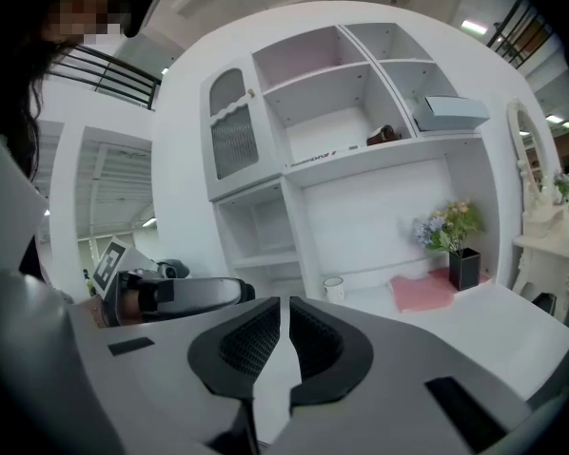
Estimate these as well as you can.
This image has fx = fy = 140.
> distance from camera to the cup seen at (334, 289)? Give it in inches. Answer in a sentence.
The range from the camera to the cup seen at (334, 289) is 20.3 in.
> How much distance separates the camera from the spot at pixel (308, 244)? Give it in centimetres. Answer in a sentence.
The distance from the camera to the spot at pixel (308, 244) is 53.6 cm.
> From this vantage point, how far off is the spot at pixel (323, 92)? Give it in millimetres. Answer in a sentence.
The spot at pixel (323, 92) has a depth from the camera of 421 mm.
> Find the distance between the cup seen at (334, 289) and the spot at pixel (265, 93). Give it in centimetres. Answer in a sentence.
Taking depth into account, the cup seen at (334, 289) and the spot at pixel (265, 93) are 77.5 cm apart.
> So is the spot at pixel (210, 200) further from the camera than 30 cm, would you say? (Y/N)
Y
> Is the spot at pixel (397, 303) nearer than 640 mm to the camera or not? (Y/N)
Y
